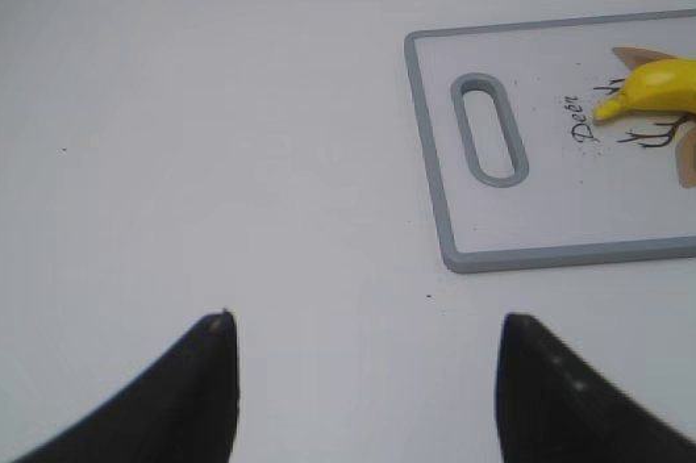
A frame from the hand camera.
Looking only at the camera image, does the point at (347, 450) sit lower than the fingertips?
Yep.
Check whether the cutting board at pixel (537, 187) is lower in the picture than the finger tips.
Nope.
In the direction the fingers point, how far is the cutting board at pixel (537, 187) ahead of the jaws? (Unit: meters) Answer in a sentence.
In the pointing direction, the distance still to close between the jaws and the cutting board at pixel (537, 187) is 0.298 m.
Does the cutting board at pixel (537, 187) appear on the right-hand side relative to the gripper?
yep
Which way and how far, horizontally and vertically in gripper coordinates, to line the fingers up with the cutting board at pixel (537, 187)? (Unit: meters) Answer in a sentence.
The in-plane displacement from the gripper axis to the cutting board at pixel (537, 187) amounts to 0.116 m right and 0.073 m down.
